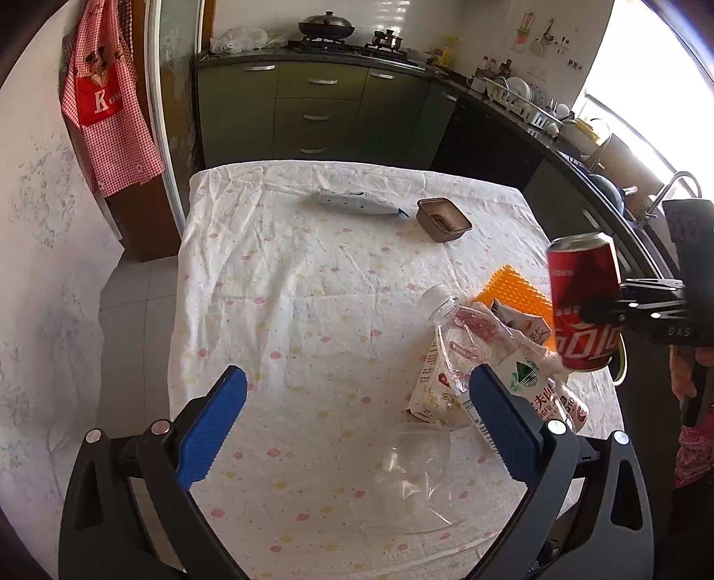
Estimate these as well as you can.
Query: Is the cloth-covered tabletop at (x=313, y=312) nearer the camera than the flattened tube at (x=362, y=204), or is it the reverse?
Result: The cloth-covered tabletop, it seems.
Query: How far off is the flattened tube at (x=362, y=204) from the red can at (x=583, y=304)? No need to be exact.
Result: The distance is about 28 centimetres.
Query: Which is nearer in depth, the red can at (x=583, y=304) or point (x=222, y=107)?
Result: The closer one is the red can at (x=583, y=304).
Query: Estimate, in the real 3D scene, the distance from the cloth-covered tabletop at (x=313, y=312) to the brown plastic tray at (x=444, y=220). No need to be exact.
Result: Approximately 23 centimetres.
Query: What's the range from the camera to the brown plastic tray at (x=444, y=220)? No need to be exact.
Result: Roughly 37 centimetres from the viewpoint.
